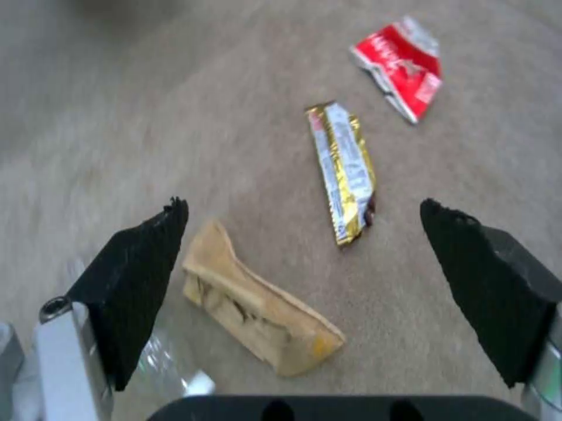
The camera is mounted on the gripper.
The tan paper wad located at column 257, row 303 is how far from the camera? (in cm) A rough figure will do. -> Around 28 cm
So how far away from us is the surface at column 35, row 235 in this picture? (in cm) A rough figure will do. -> Around 36 cm
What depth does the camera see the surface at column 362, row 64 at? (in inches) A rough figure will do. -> Around 21 in
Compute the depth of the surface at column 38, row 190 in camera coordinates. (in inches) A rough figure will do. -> Around 15 in
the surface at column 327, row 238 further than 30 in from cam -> No
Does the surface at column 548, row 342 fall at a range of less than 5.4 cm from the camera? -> No
